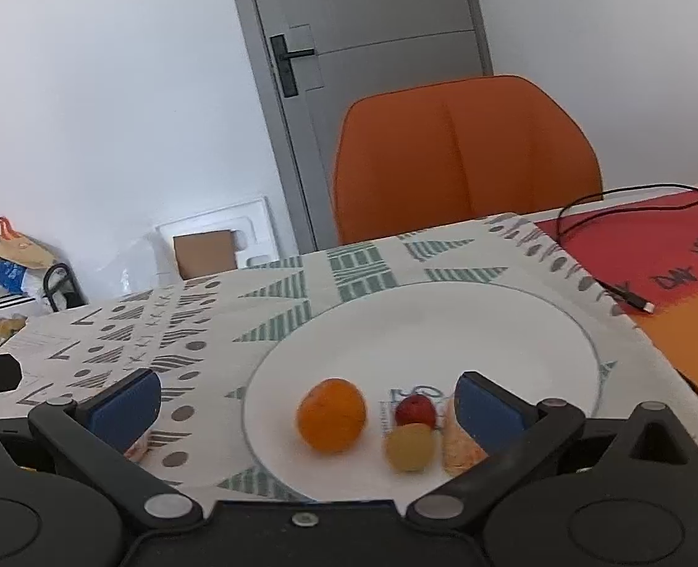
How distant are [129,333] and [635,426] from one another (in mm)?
476

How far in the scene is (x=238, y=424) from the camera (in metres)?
0.294

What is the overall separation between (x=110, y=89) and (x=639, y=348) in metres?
1.817

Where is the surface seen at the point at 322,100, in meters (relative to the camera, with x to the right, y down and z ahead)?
(-0.089, -0.658, 1.577)

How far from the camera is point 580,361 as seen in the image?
235 mm

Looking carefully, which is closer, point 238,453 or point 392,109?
point 238,453

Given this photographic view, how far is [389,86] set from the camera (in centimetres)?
157.4

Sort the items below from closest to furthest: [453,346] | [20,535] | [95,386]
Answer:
[20,535] → [453,346] → [95,386]

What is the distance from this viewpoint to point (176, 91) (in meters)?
1.518

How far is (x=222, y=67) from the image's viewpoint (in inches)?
59.06

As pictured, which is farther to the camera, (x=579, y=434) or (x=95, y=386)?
(x=95, y=386)

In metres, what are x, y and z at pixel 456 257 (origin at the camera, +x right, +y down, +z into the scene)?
(0.108, -0.026, 0.456)

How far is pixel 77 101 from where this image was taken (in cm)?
148.0

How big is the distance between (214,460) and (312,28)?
5.170 feet

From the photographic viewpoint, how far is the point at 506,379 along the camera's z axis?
27.1 cm

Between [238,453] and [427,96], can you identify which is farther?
[427,96]

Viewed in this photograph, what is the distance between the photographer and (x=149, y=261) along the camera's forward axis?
158.2 centimetres

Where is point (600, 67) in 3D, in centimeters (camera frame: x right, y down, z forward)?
(62.6, -51.1, 91.5)

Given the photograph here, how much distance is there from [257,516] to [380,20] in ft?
5.664

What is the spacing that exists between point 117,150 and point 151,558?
185.1 cm

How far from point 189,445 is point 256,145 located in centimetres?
149.9

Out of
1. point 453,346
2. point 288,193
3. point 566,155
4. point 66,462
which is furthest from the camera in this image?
point 288,193

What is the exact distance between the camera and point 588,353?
23.3 cm
